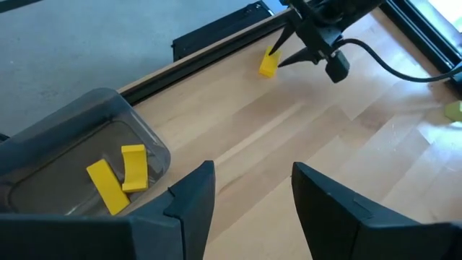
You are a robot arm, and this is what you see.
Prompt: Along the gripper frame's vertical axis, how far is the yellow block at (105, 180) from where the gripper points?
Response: 11.1 cm down

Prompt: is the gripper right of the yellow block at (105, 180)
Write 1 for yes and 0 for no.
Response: 1

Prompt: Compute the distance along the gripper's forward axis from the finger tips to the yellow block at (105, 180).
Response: 17.4 cm

